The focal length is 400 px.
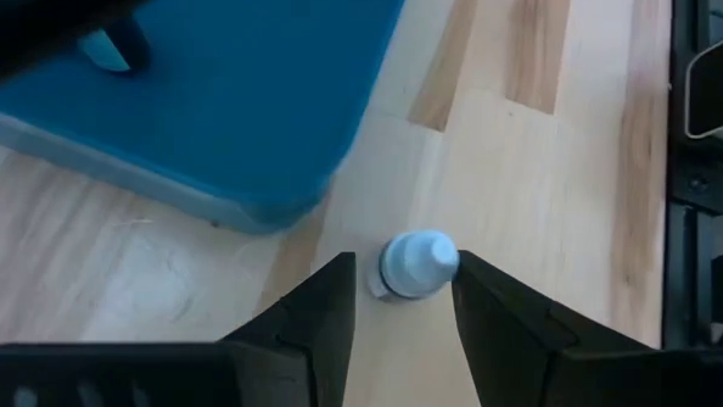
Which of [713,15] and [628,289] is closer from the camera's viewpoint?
[628,289]

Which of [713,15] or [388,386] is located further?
[713,15]

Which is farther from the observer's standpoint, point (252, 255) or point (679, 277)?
point (679, 277)

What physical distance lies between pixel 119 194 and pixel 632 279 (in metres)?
0.19

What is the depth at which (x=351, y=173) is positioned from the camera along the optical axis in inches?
5.74

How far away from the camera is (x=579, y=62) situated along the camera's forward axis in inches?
7.10

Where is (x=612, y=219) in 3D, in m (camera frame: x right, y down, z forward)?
(0.103, 0.007, 0.158)

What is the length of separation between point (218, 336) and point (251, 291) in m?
0.02

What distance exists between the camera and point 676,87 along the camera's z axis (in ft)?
0.59

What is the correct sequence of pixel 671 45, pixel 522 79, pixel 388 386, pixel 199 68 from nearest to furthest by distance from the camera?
pixel 388 386 < pixel 199 68 < pixel 522 79 < pixel 671 45

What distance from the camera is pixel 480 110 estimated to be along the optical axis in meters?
0.16

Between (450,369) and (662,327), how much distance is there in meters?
0.09

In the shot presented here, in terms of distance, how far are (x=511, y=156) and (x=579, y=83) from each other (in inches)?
2.18

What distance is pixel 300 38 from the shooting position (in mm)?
159

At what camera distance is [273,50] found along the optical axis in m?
0.15

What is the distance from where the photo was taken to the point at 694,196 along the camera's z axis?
16.1 cm

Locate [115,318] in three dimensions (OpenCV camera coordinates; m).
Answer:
(-0.074, 0.035, 0.120)

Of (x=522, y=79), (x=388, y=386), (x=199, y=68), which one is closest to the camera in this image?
(x=388, y=386)

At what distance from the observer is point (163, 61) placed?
0.14 meters

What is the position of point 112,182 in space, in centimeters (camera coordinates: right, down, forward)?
(-8.1, -0.7, 13.0)

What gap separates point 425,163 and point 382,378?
0.256 ft

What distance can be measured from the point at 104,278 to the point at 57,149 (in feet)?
0.14

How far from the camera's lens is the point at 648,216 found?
16.1cm
